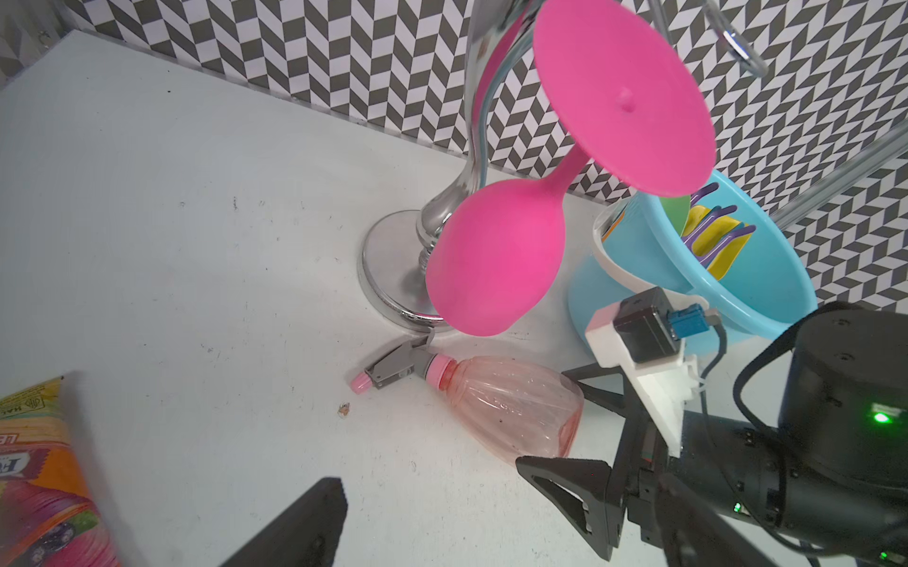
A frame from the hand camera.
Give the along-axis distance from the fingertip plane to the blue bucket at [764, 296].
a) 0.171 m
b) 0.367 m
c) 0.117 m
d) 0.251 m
d
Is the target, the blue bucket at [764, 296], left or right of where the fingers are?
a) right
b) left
a
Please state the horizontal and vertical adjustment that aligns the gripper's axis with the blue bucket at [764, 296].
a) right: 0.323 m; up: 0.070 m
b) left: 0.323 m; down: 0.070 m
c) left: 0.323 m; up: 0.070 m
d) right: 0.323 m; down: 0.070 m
d
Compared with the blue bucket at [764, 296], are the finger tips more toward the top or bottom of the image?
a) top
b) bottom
b
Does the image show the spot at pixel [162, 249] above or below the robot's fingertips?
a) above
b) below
a
